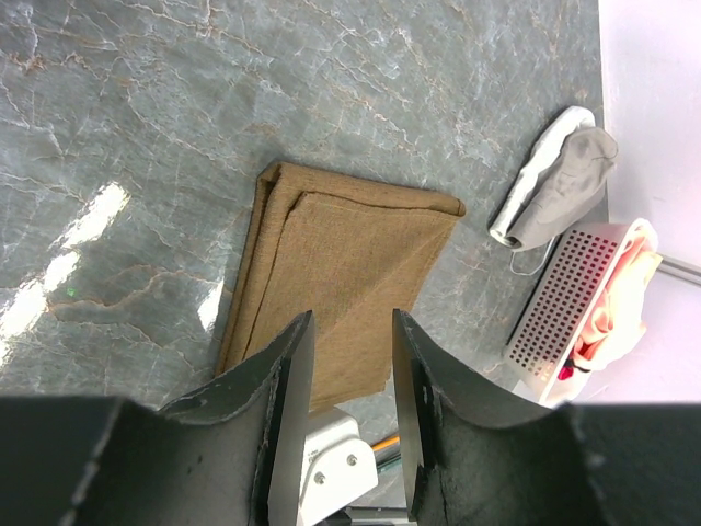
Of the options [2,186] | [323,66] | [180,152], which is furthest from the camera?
[323,66]

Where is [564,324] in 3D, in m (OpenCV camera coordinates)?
(0.335, 0.097, 0.687)

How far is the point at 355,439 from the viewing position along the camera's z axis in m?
0.221

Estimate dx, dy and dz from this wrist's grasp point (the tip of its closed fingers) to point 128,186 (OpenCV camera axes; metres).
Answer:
(-0.130, -0.064, 0.098)

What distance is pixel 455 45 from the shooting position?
0.380m

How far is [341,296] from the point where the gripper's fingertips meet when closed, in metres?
0.252

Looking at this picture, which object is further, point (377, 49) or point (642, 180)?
point (642, 180)

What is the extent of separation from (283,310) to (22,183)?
7.88 inches

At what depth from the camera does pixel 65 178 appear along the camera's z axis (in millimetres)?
225

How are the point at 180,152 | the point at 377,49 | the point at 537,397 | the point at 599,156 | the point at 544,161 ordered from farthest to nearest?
the point at 537,397 → the point at 599,156 → the point at 544,161 → the point at 377,49 → the point at 180,152

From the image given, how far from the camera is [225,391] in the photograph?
78mm

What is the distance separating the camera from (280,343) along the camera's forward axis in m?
0.109

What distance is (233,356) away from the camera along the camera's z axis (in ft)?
1.131

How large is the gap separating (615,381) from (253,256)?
0.843 m

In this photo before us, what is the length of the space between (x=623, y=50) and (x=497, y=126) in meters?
0.244

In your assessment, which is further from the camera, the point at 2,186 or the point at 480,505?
the point at 2,186

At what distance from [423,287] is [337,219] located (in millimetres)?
190

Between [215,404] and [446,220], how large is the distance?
0.400 meters

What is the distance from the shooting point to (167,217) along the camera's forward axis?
270 millimetres

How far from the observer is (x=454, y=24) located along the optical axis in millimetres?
369

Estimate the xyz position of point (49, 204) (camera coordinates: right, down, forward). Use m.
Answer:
(-0.162, -0.032, 0.225)

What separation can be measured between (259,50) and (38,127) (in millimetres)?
129

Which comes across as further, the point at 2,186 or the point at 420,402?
the point at 2,186

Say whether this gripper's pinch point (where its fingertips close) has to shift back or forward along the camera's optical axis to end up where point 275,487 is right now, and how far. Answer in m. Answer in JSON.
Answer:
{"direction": "back", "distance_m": 0.072}

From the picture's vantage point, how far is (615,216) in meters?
0.883

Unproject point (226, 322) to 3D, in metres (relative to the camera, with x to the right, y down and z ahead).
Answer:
(-0.101, 0.045, 0.334)

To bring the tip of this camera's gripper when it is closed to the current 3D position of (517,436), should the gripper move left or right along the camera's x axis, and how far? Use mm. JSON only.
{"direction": "right", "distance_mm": 18}
